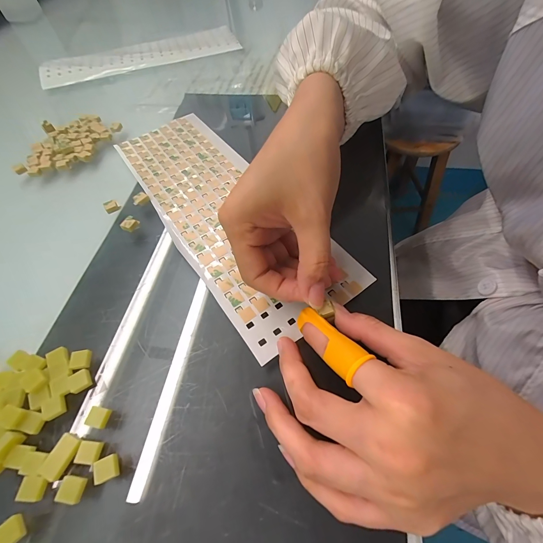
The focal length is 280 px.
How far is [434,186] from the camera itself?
1.020 m

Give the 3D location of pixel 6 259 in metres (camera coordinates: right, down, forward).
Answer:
(-1.034, -0.045, 1.087)

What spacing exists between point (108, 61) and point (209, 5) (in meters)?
0.594

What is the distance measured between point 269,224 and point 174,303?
86.6 centimetres

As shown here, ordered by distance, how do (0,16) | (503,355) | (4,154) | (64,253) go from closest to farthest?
1. (503,355)
2. (0,16)
3. (4,154)
4. (64,253)

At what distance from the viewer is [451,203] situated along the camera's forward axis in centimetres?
119.2

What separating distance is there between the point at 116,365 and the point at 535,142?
97.2 cm

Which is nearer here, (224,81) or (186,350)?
(224,81)

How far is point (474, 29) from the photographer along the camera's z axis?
23.3 centimetres

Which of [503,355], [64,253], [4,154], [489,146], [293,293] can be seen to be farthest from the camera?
[64,253]

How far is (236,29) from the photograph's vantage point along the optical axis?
942 mm

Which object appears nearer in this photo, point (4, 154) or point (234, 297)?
point (234, 297)

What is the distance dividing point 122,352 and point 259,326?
2.669 ft

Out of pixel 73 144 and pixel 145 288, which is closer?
pixel 73 144

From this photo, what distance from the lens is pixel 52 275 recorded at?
1.224 meters

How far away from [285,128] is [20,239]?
1344mm

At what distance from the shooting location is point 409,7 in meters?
0.228

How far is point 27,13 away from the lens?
513mm

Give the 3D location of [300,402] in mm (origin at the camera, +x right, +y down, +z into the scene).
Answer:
(14, 63, 135)

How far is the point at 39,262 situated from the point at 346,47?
1405mm

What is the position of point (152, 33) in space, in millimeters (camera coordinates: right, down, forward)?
(-347, -694, 821)

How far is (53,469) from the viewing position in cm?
14.6

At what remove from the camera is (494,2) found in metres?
0.210
